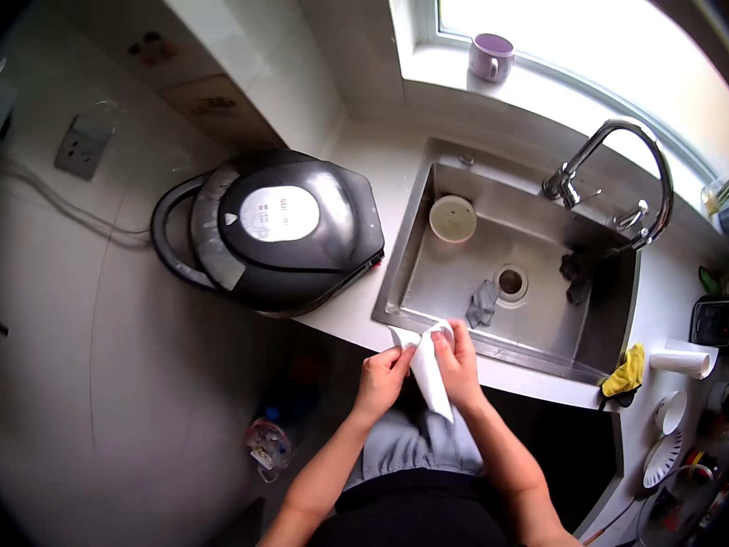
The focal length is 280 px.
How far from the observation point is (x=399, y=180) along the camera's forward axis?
0.621 metres

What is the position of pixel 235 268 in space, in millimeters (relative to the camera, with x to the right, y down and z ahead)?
(-196, -7, 398)

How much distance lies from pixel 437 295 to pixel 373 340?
0.301m

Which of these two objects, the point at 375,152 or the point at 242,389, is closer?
the point at 375,152

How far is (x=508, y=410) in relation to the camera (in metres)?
1.591

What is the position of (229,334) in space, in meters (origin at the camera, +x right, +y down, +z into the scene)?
(-0.408, 0.185, 0.765)

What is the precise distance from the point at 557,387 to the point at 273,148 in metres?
0.784

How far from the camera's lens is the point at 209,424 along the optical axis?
2.648 feet

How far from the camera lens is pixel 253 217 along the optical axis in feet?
1.367

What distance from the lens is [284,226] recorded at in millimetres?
431

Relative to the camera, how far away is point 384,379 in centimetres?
37.0

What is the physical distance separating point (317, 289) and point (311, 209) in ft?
0.449

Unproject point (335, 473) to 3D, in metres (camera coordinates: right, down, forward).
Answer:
(-0.042, 0.293, 0.334)

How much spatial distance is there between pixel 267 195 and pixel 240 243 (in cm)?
9.2

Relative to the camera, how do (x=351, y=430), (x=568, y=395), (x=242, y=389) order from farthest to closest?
(x=242, y=389) > (x=568, y=395) > (x=351, y=430)

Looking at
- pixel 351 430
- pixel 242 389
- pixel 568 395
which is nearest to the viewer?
pixel 351 430

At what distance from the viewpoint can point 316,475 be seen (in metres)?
0.332

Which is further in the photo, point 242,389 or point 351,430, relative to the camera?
point 242,389

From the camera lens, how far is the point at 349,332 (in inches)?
22.76

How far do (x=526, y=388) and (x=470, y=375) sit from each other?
10.09 inches

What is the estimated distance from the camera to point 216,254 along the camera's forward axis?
389 millimetres

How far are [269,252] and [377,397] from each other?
0.877 ft
